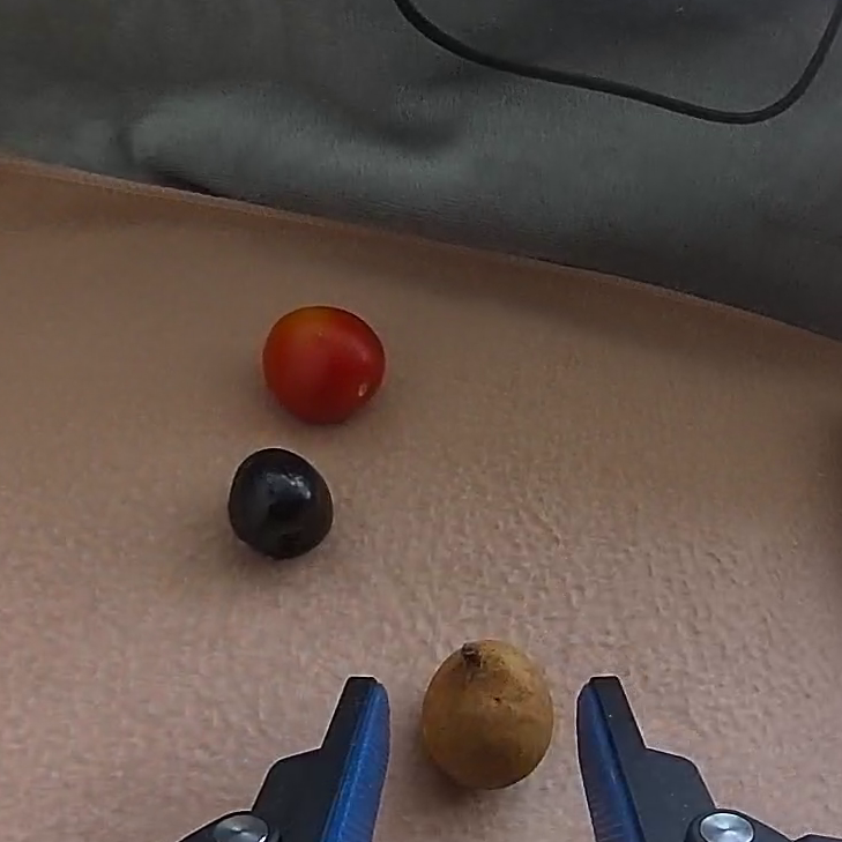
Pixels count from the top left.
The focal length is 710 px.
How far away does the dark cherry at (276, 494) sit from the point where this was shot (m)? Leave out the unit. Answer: 0.147
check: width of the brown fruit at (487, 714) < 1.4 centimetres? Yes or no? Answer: No.
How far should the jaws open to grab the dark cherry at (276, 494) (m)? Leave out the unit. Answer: 0.023
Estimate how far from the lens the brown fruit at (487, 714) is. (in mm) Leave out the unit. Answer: 129
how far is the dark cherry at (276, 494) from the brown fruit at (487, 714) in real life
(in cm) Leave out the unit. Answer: 6.4
